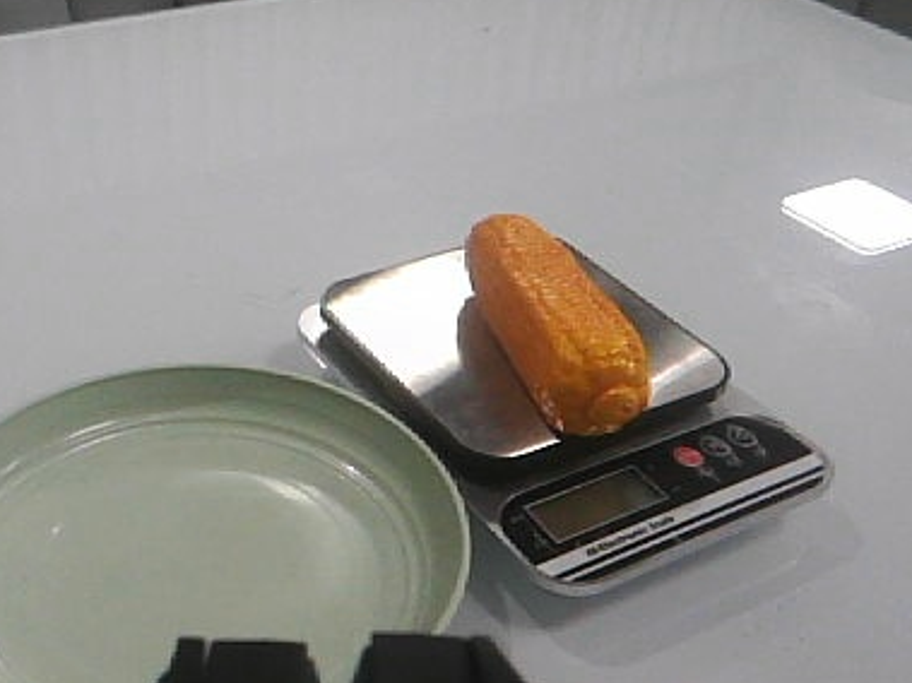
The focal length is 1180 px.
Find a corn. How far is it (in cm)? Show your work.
Pixel: (571, 347)
Edges: (506, 351), (605, 292)
Size in the image = sqrt((605 - 506)**2 + (351 - 292)**2) = 115 px
Actual size ~ 4.4 cm
Distance from the camera = focal length * actual size / size in the image = 1180 * 4.4 / 115 = 45.1 cm
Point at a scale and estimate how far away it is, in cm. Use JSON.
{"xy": [593, 513], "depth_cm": 44.2}
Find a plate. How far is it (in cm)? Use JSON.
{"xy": [150, 508], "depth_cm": 45.9}
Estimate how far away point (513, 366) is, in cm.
47.7
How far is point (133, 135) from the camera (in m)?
0.741
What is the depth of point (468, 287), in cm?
53.9
